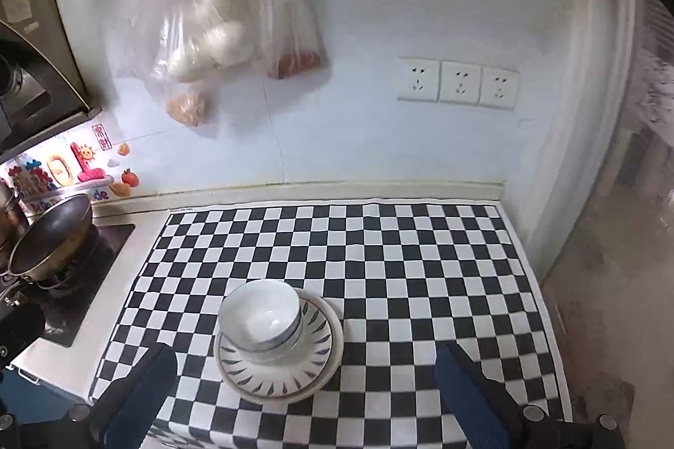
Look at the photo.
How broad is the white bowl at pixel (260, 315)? Around 11.1 centimetres across.
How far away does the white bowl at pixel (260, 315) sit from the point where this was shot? Maybe 40.9 centimetres.
